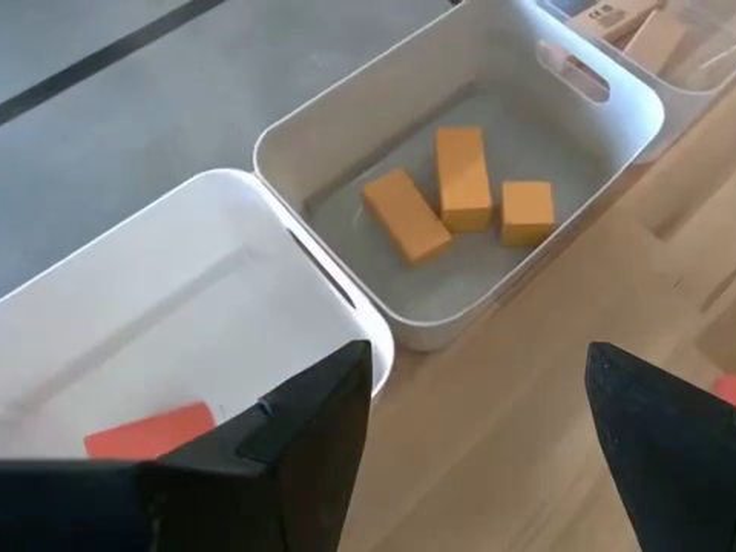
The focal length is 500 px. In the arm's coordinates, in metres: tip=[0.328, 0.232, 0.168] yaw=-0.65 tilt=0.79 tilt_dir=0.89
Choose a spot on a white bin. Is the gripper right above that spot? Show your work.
White bin: at (178, 307)
Going straight down, the gripper lands at: (452, 453)
Offset right in the image ~ -0.160 m
Offset up in the image ~ 0.080 m
Image right, in the arm's axes = (cos(yaw), sin(yaw)) = (cos(-0.65), sin(-0.65)) = (0.796, -0.605)
Image up, in the arm's axes = (-sin(yaw), cos(yaw)) = (0.605, 0.796)
Move = offset right * image right + offset up * image up = -0.160 * (0.796, -0.605) + 0.080 * (0.605, 0.796) = (-0.079, 0.160) m
Target = tip + move = (0.328, 0.232) + (-0.079, 0.160) = (0.249, 0.392) m
Length of the move = sqrt((-0.079)**2 + 0.160**2) = 0.178 m
Lined up (within 0.02 m)? 0.178 >= 0.02, so no
